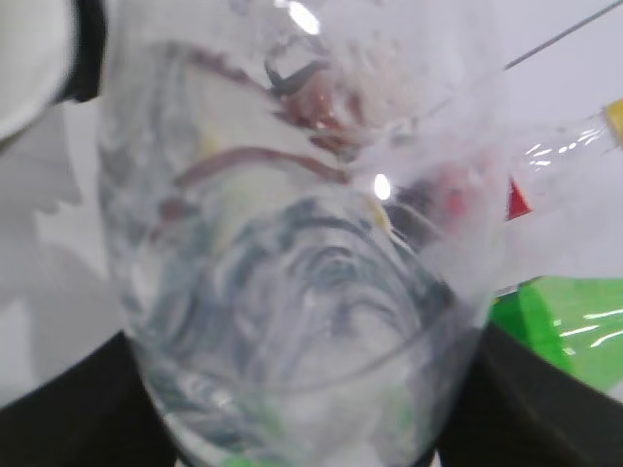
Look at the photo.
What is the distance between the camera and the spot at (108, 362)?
About 0.082 meters
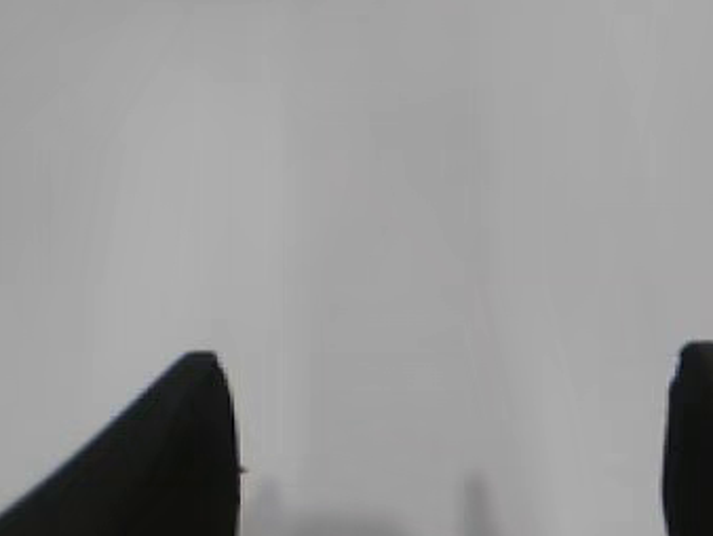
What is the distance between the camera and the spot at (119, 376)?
About 0.315 meters
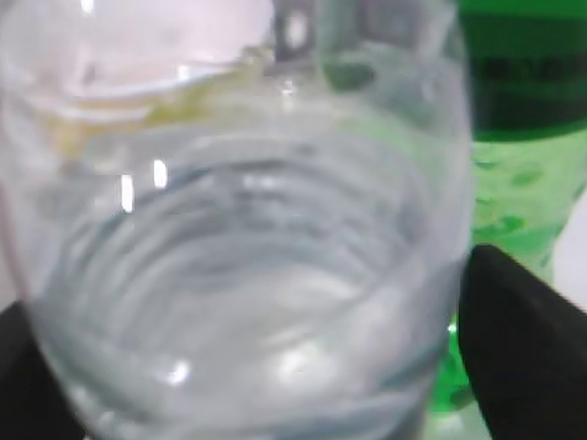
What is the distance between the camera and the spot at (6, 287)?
About 0.198 meters
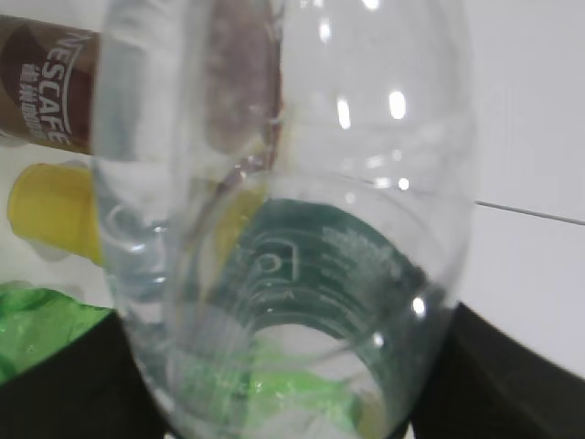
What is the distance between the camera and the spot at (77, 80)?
About 0.180 meters
